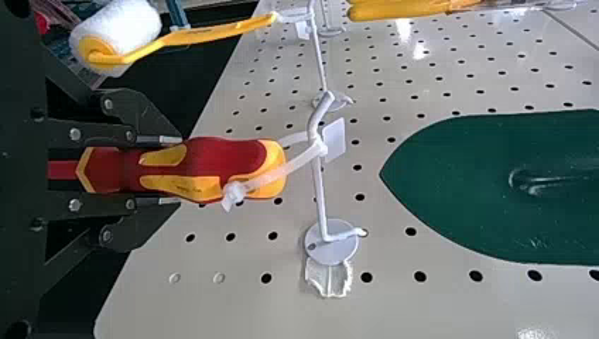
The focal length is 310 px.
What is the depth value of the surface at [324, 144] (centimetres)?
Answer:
14 cm
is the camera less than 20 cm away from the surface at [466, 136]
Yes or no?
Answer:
Yes
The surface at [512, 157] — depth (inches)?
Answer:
5 in
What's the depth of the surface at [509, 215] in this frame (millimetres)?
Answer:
106 mm
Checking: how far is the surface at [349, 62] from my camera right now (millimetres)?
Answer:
352 mm
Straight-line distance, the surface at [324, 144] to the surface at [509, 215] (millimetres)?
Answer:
75 mm
